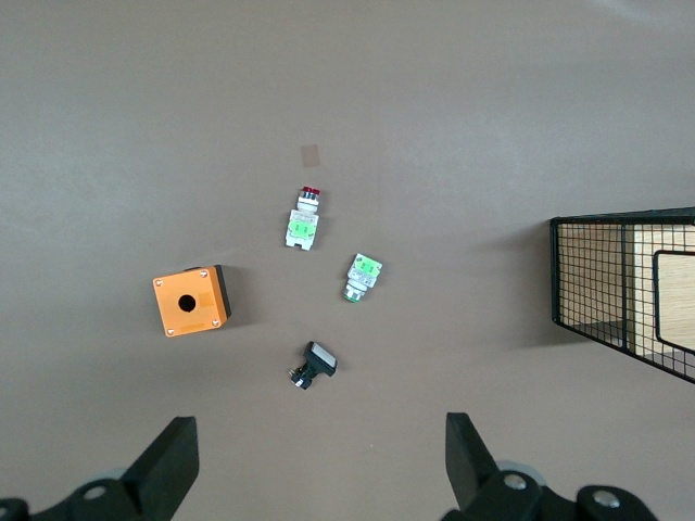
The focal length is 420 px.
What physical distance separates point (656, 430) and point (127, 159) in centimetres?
88.7

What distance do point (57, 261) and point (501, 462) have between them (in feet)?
2.342

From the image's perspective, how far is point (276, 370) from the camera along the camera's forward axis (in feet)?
2.001

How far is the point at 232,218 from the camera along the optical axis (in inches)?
22.97

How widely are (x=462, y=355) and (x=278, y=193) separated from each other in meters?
0.356

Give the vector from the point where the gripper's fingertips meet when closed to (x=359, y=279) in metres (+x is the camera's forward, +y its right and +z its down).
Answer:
(0.413, 0.023, -0.043)

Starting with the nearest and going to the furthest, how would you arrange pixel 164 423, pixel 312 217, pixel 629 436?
pixel 312 217
pixel 164 423
pixel 629 436

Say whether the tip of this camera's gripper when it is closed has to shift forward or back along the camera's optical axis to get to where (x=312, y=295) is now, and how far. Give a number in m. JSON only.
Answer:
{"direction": "forward", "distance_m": 0.437}

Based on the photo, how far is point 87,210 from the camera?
1.870ft

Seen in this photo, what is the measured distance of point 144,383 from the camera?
0.600 metres

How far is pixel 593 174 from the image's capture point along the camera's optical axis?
23.93 inches

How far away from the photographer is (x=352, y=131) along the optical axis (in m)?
0.581

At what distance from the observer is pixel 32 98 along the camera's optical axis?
55.0 centimetres

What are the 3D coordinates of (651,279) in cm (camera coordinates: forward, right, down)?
(43.8, 31.5, 1.5)

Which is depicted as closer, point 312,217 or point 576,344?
point 312,217

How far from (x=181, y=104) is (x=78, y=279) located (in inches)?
11.03

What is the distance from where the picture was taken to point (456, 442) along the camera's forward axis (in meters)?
0.133

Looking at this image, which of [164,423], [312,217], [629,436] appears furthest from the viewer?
[629,436]

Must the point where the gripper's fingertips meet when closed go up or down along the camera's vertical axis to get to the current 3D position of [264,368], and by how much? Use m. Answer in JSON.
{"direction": "down", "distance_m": 0.087}

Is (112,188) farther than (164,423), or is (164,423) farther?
(164,423)

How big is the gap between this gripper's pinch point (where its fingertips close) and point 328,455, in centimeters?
51.6

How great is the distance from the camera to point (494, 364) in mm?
630

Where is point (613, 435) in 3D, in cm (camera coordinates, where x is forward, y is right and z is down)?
(65.5, 41.1, 26.8)

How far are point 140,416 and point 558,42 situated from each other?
0.798 meters

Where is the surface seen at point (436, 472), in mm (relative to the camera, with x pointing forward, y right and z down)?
(643, 131, 319)

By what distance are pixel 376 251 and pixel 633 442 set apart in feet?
1.676

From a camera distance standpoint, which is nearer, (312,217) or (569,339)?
(312,217)
